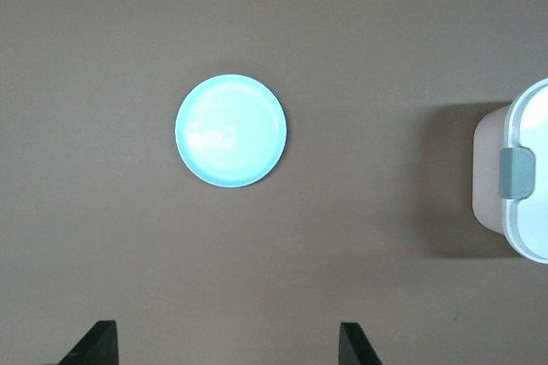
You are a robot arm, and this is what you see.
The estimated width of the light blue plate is 0.185 metres.
